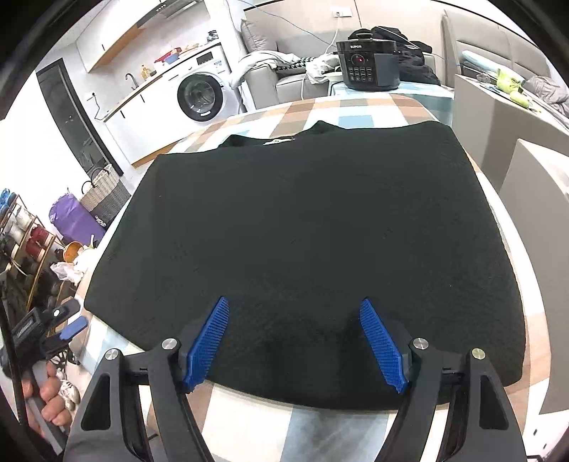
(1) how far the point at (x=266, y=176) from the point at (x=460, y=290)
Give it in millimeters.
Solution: 229
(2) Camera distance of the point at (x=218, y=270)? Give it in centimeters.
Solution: 18.9
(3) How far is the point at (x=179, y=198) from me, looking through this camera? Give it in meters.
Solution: 0.268
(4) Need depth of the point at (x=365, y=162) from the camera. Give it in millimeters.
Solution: 221
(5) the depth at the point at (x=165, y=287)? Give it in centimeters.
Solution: 19.3
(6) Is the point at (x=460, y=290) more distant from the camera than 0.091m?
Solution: Yes.
